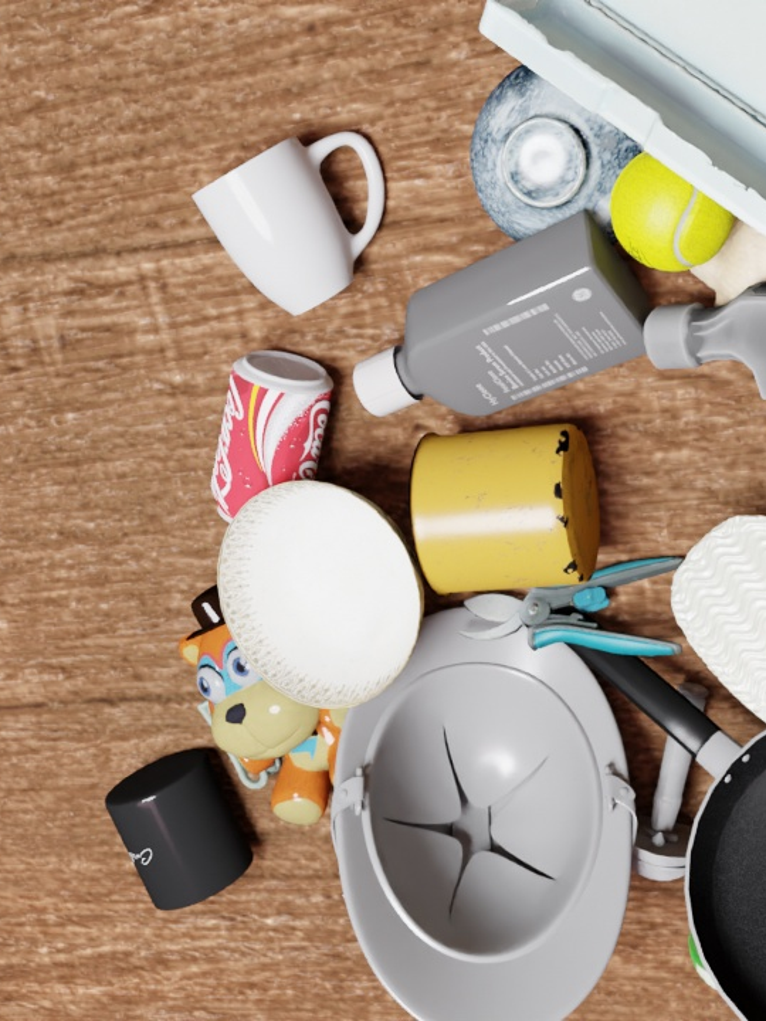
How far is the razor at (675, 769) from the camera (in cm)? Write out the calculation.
Opposite edges: (683, 681), (657, 881)
Actual size across the line of sight ≈ 12.9 cm
Apparent size = sqrt((683 - 657)^2 + (881 - 681)^2) = 202 px
Focal length ≈ 1300 px
Depth = focal length * actual size / apparent size = 1300 * 12.9 / 202 = 83.0 cm
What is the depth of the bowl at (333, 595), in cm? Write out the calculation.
Opposite edges: (320, 481), (320, 708)
Actual size across the line of sight ≈ 14.2 cm
Apparent size = 708 - 481 = 227 px
Depth = focal length * actual size / apparent size = 1300 * 14.2 / 227 = 81.3 cm
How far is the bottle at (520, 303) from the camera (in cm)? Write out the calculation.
Opposite edges: (362, 403), (634, 272)
Actual size across the line of sight ≈ 17.6 cm
Apparent size = sqrt((634 - 362)^2 + (403 - 272)^2) = 302 px
Depth = focal length * actual size / apparent size = 1300 * 17.6 / 302 = 75.8 cm
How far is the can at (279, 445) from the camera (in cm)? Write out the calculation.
Opposite edges: (260, 351), (228, 521)
Actual size across the line of sight ≈ 11.1 cm
Apparent size = sqrt((260 - 228)^2 + (521 - 351)^2) = 173 px
Depth = focal length * actual size / apparent size = 1300 * 11.1 / 173 = 83.4 cm
